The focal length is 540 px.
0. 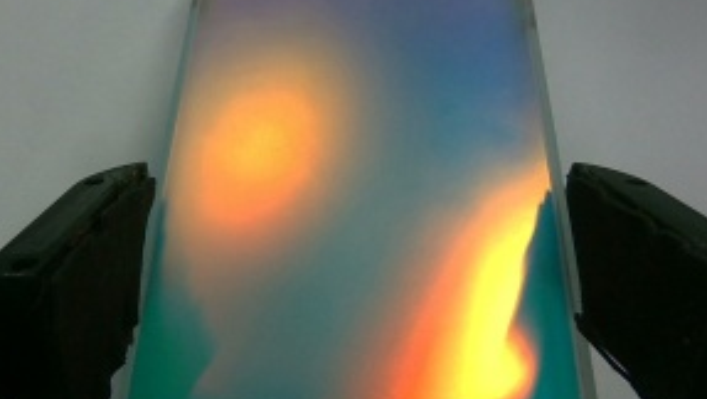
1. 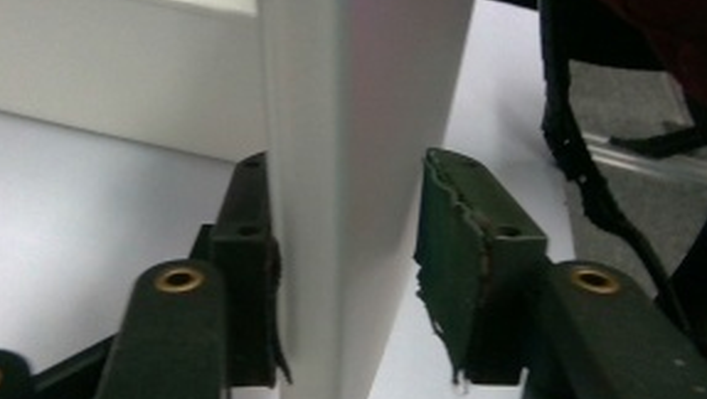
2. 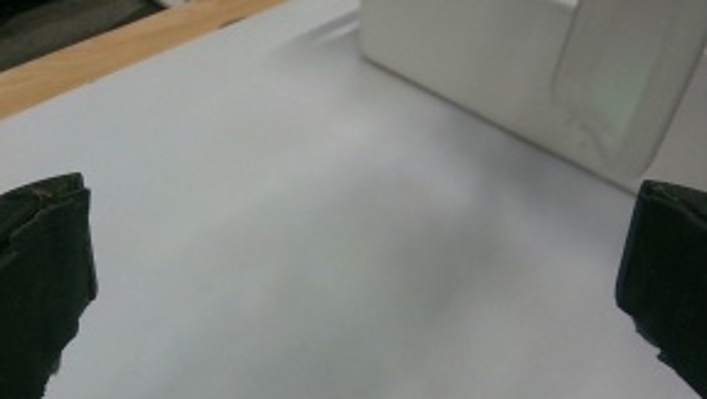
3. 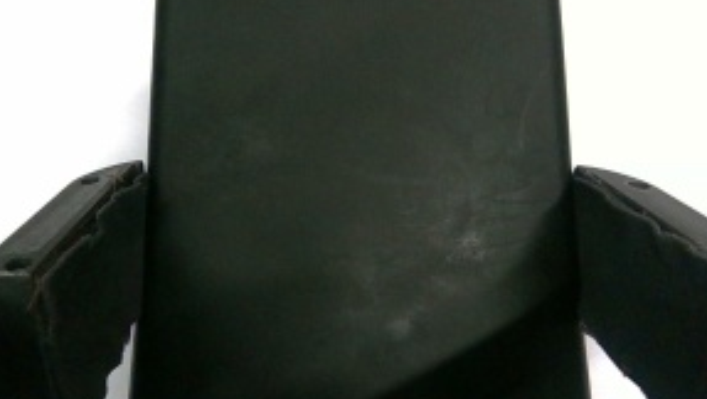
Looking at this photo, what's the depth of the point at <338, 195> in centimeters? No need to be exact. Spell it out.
nine centimetres
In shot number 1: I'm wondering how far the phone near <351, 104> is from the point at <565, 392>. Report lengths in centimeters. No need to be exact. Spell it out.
five centimetres
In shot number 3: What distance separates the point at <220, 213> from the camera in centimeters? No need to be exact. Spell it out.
nine centimetres
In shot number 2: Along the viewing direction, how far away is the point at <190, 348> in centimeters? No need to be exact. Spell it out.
twenty-four centimetres
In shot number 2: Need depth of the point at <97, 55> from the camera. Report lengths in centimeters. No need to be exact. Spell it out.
forty-three centimetres
